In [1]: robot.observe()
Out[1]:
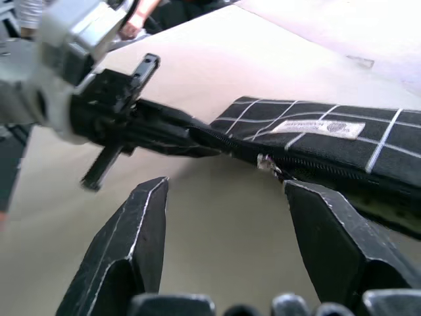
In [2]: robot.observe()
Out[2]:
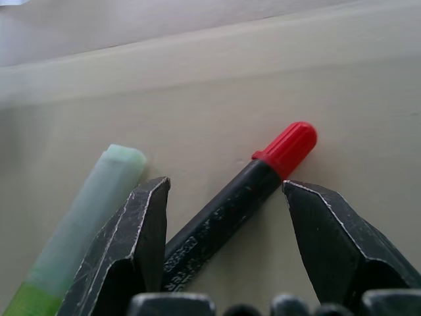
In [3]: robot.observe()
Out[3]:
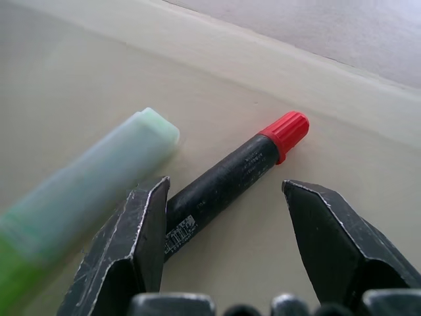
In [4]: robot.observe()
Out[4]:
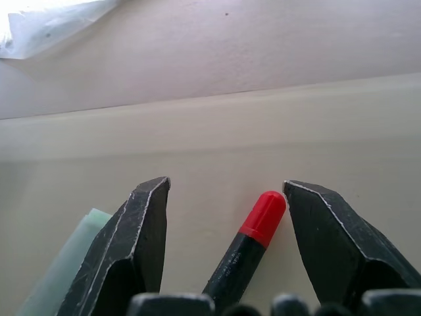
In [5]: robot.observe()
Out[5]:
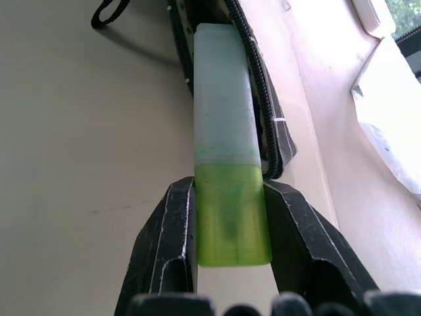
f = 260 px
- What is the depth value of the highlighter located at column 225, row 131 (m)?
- 0.098 m
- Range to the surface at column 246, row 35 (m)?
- 0.112 m
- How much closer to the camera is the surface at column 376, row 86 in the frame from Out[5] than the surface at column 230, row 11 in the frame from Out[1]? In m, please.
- 0.109 m
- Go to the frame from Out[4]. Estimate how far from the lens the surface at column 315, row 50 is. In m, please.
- 0.179 m
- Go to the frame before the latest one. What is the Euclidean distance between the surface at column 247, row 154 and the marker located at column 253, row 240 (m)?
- 0.050 m
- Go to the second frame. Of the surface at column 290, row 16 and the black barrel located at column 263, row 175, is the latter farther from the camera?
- nope
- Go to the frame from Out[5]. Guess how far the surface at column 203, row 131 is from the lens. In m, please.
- 0.099 m
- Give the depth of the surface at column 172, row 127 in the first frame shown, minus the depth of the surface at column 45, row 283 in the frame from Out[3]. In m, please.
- 0.087 m
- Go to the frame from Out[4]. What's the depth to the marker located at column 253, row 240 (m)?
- 0.120 m
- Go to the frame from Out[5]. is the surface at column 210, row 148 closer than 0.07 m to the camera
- nope
